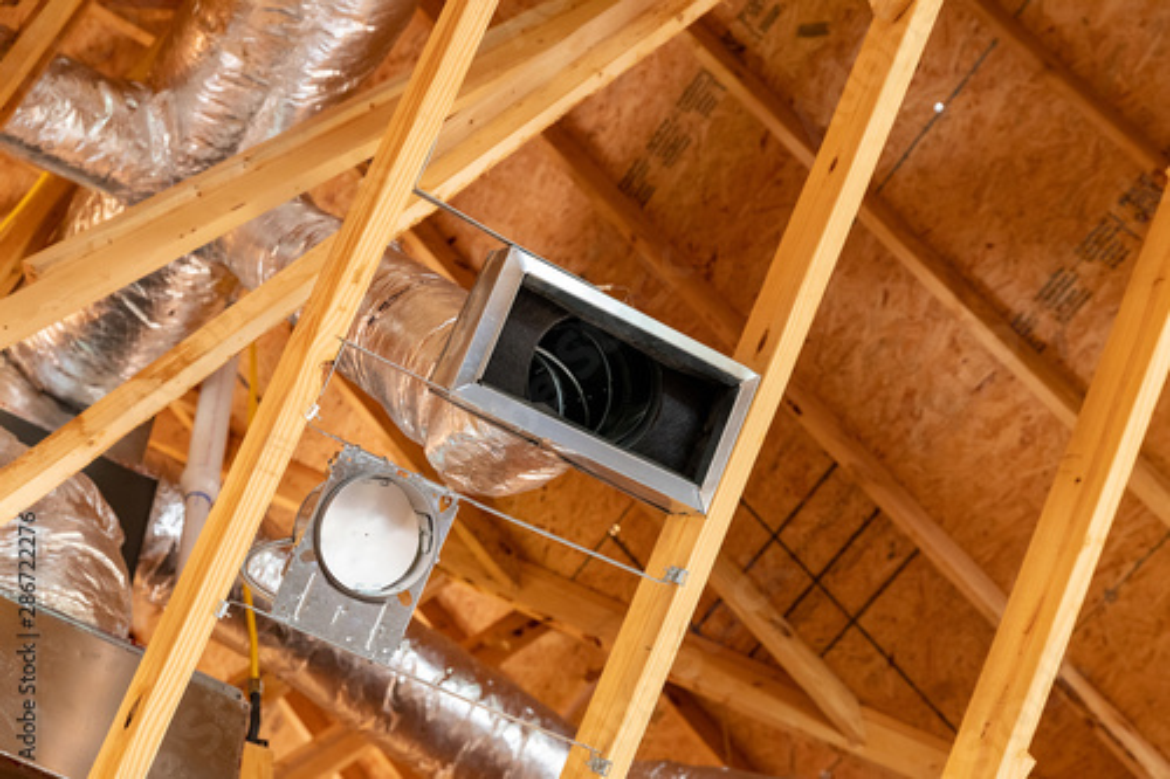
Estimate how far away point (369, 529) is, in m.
1.650
